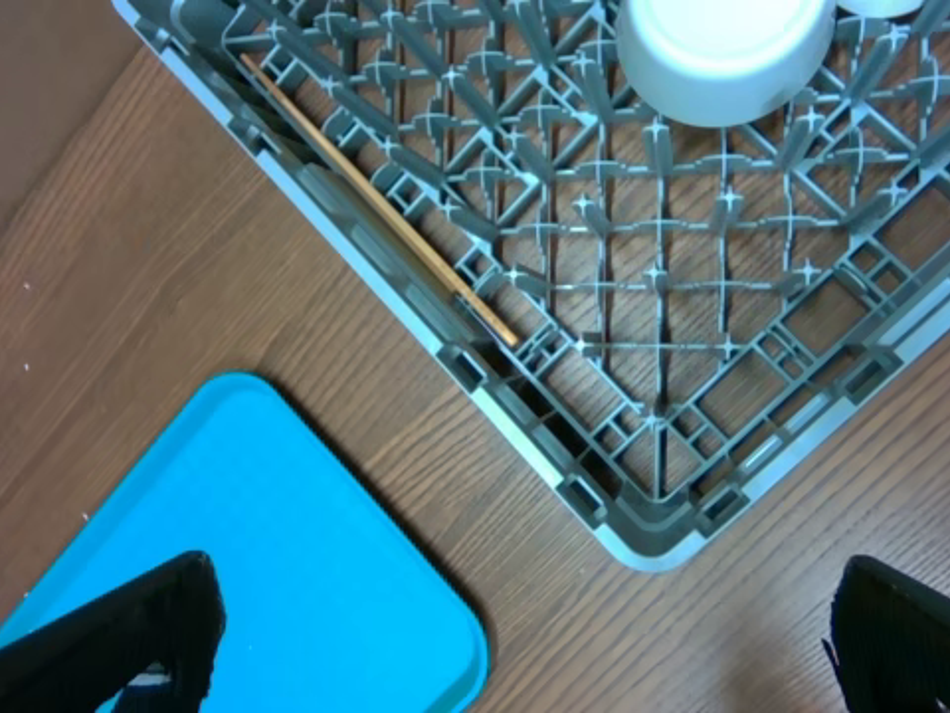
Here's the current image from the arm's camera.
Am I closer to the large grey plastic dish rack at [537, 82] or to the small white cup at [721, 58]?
The small white cup.
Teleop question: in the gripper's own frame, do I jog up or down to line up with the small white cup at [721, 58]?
Up.
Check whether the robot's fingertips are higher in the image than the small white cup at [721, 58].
No.
